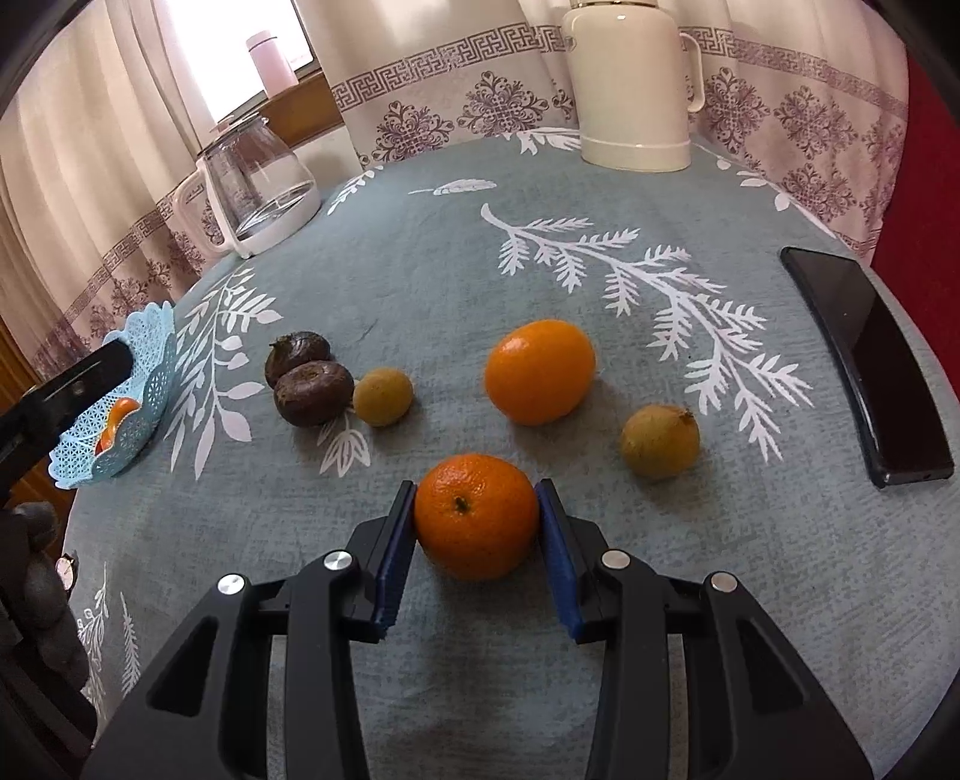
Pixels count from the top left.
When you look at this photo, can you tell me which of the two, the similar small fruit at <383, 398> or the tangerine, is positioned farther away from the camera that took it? similar small fruit
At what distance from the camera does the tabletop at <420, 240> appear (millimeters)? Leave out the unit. 274
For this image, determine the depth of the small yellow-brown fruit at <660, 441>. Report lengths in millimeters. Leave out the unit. 108
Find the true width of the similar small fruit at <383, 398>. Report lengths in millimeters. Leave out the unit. 29
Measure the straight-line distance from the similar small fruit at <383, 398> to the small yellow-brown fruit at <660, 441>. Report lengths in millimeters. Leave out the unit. 111
